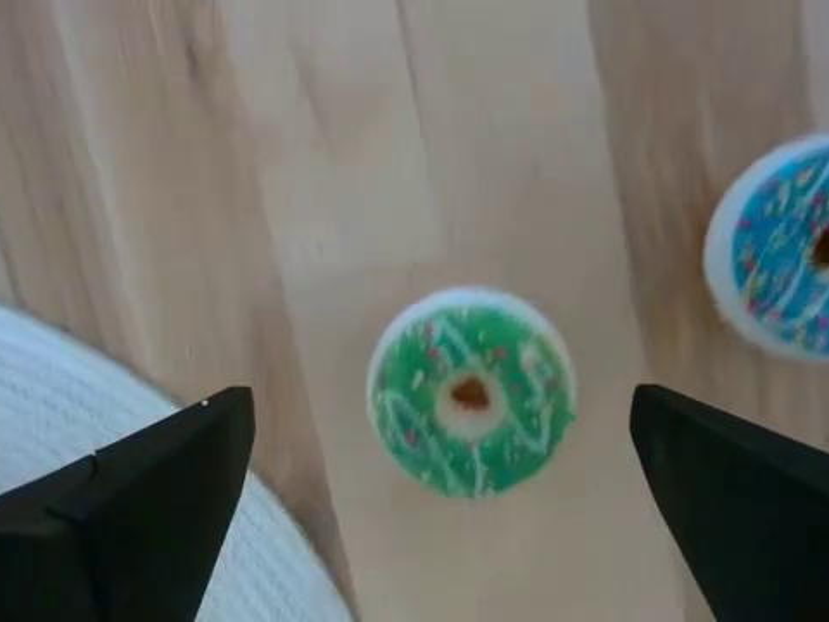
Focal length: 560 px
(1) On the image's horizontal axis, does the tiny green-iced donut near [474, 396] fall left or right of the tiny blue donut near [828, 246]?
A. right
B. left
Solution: B. left
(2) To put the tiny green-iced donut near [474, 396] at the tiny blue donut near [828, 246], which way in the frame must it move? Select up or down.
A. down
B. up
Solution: B. up
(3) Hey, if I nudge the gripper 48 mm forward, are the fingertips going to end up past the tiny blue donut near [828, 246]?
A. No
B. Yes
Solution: B. Yes
